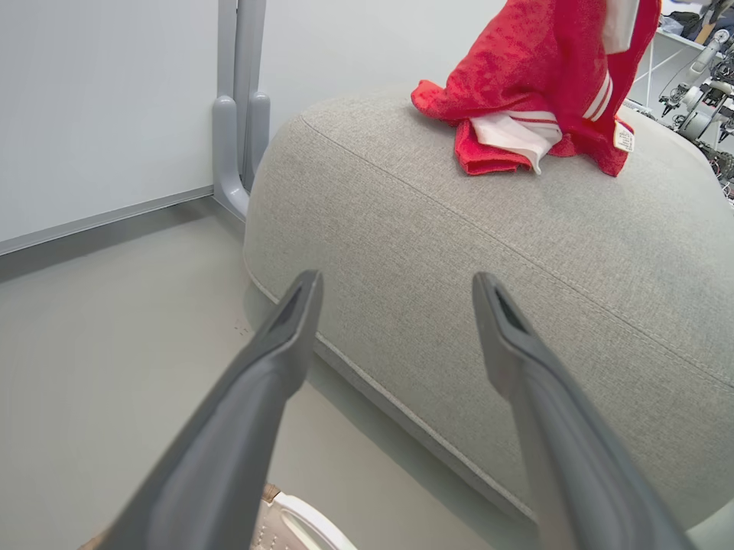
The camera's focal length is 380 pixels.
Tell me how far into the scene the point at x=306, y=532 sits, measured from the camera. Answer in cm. 28.0 cm.
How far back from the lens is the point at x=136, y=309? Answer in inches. 21.0 in.
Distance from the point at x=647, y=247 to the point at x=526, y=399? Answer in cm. 31.4 cm.
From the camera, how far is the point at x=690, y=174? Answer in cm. 49.4 cm.
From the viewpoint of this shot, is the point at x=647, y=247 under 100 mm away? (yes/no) No.
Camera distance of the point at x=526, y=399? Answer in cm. 7.0 cm.
